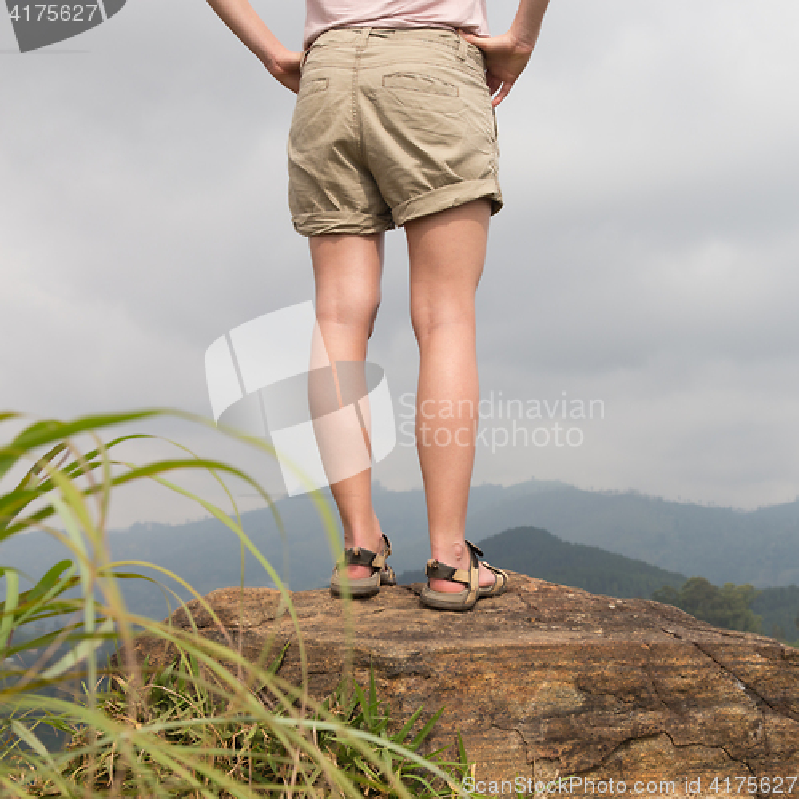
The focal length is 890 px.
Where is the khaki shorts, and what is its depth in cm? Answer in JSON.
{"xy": [389, 130], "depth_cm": 142.6}
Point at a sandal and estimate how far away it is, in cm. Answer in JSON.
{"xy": [464, 579], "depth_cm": 140.6}
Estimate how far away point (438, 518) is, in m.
1.391
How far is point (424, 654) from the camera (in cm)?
123.1
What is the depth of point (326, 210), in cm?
147.9
